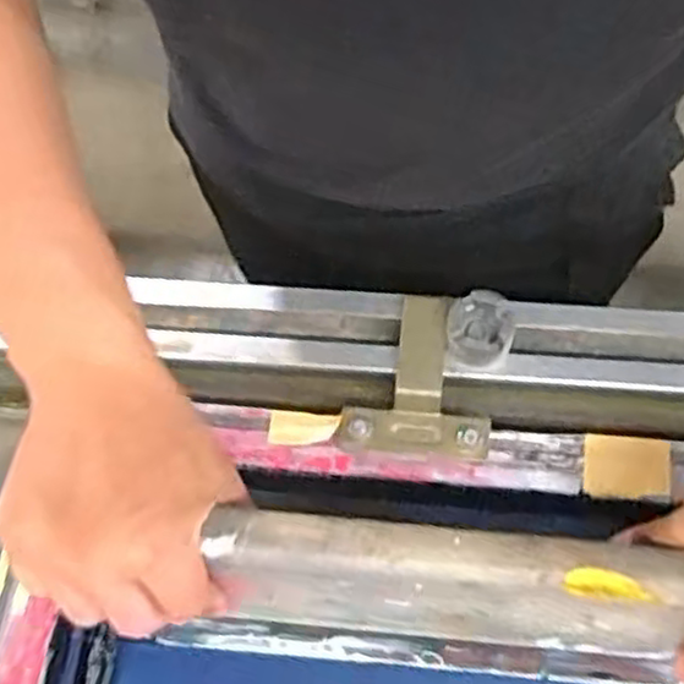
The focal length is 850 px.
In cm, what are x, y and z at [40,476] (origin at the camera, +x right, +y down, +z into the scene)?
(-12.3, 5.5, 36.3)

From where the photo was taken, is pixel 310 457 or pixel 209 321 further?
pixel 209 321

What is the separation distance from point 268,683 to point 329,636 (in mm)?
46

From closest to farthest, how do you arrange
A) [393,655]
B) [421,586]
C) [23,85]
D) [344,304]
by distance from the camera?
[23,85] → [421,586] → [393,655] → [344,304]

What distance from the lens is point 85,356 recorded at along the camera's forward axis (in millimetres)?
366

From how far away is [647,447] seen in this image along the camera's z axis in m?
0.470

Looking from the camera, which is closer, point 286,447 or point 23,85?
point 23,85

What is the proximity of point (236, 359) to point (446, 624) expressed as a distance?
0.637 feet

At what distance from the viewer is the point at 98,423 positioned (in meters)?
0.364

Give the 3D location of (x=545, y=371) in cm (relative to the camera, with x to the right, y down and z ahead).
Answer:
(12.4, 1.8, 51.4)

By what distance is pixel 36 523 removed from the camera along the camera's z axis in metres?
0.361

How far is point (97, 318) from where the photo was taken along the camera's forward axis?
36.8 centimetres

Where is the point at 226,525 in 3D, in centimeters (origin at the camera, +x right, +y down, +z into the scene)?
(-5.0, 8.0, 38.4)

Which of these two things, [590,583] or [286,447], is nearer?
[590,583]

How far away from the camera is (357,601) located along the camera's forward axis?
1.360 feet

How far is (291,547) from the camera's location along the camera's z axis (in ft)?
1.243

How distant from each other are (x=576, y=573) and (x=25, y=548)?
0.757 ft

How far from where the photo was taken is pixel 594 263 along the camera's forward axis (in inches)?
22.93

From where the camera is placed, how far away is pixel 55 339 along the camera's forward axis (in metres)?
0.362

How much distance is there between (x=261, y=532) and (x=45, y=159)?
18.1cm

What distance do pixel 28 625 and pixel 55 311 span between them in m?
0.197

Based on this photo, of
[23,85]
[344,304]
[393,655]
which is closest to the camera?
[23,85]

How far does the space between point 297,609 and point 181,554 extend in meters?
0.088
